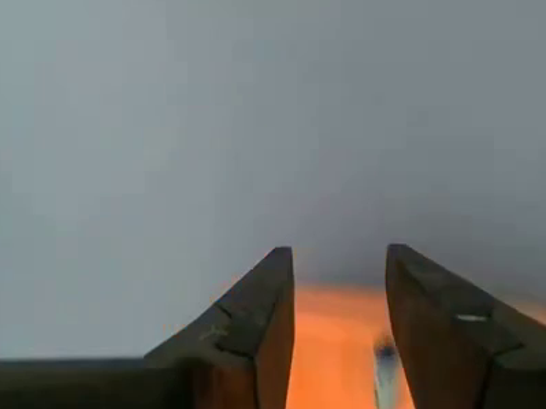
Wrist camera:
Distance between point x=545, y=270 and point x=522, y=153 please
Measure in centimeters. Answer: approx. 4.6cm
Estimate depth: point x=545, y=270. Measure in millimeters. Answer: approx. 166mm
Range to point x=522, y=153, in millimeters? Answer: approx. 162mm
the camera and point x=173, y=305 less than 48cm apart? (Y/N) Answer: Y
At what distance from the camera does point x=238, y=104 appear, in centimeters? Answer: approx. 20.3cm
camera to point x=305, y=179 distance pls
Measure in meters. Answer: approx. 0.197m
